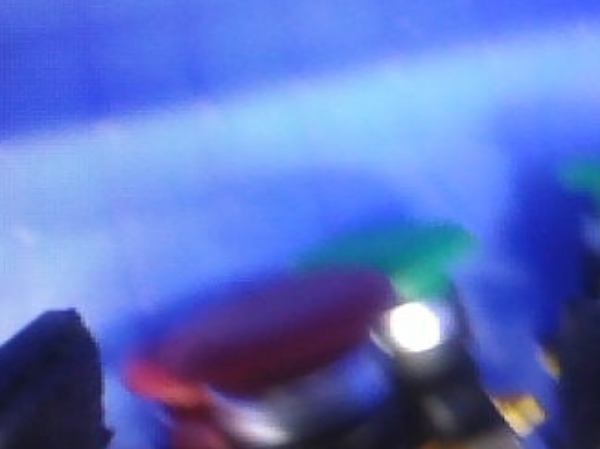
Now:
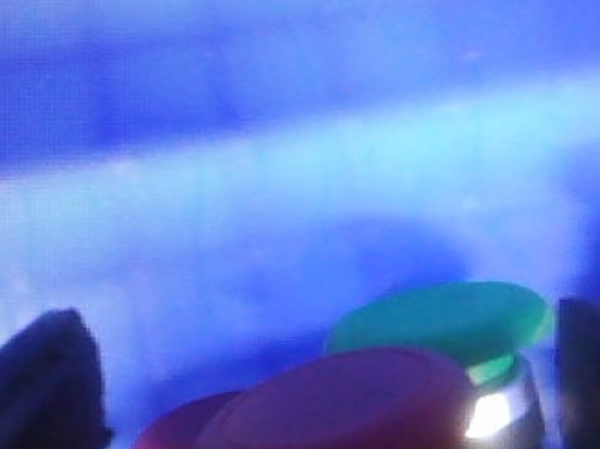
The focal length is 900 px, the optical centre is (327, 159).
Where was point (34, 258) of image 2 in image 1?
[34, 211]
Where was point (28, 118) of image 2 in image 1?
[24, 91]
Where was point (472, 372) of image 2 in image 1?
[405, 289]
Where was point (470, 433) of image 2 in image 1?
[406, 342]
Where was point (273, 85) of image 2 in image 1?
[236, 57]
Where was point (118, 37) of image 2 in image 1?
[100, 18]
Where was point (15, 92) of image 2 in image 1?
[12, 69]
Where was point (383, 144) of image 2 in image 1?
[334, 105]
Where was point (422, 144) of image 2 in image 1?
[368, 105]
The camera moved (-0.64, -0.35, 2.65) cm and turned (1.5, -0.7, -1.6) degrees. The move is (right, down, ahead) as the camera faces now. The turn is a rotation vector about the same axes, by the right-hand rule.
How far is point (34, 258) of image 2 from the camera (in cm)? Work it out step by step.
In image 1: (34, 211)
Lens distortion: small
Corrected for the turn = (34, 211) rotated by (-1.5, 0.7, 1.6) degrees = (44, 226)
Disparity in y = 226 - 258 = -32 px
Pixels from centre = 226 - 159 = 67 px
Depth = (focal length * move down - pixels from centre * move ahead) / disparity = (900 * (-0.35) - 67 * 2.65) / (-32) = (-315 - 177.55) / (-32) = -492.55 / (-32) = 15.4 cm
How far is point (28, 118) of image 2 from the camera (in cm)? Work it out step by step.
In image 1: (24, 91)
Lens distortion: small
Corrected for the turn = (24, 91) rotated by (-1.5, 0.7, 1.6) degrees = (38, 107)
Disparity in y = 107 - 118 = -11 px
Pixels from centre = 107 - 159 = -52 px
Depth = (focal length * move down - pixels from centre * move ahead) / disparity = (900 * (-0.35) - (-52) * 2.65) / (-11) = (-315 - (-137.8)) / (-11) = -177.2 / (-11) = 16.1 cm
